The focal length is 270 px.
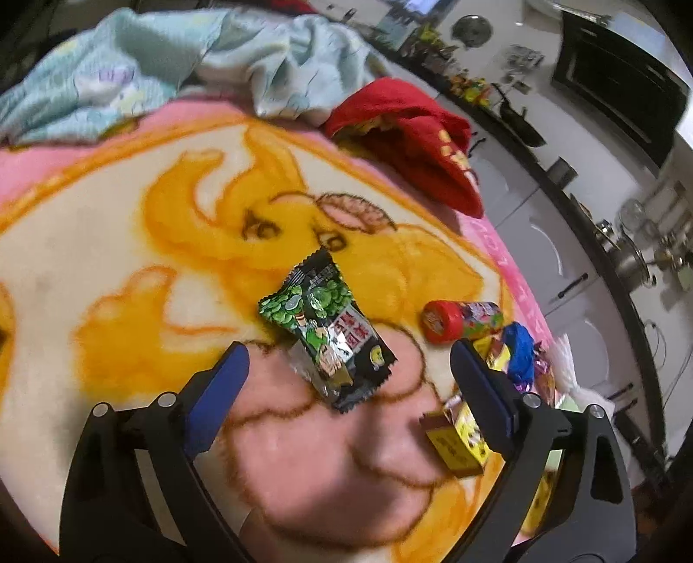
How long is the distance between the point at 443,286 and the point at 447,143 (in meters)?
0.168

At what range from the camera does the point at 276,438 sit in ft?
0.341

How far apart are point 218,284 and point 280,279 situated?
3.8cm

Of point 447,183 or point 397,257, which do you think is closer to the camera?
point 397,257

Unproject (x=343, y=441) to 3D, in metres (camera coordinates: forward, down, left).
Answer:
(0.118, 0.086, 0.001)

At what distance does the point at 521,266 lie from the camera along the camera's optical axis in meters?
0.812

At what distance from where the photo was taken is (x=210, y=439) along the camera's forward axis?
0.070 m

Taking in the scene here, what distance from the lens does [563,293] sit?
2.134 feet

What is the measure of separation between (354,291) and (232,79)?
27.3 centimetres

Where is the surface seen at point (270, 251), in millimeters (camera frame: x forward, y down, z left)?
(163, -15, 48)

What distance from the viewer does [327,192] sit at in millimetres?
231

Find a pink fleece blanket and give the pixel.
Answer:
(108, 243)

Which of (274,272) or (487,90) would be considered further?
(487,90)

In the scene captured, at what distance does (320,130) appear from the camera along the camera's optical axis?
12.04 inches

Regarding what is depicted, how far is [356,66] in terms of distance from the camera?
26.8cm

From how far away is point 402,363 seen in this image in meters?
0.167

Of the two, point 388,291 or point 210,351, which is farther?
point 388,291

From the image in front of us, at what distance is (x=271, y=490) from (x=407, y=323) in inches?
5.63

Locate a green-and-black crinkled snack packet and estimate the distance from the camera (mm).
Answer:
[327,334], 133 mm
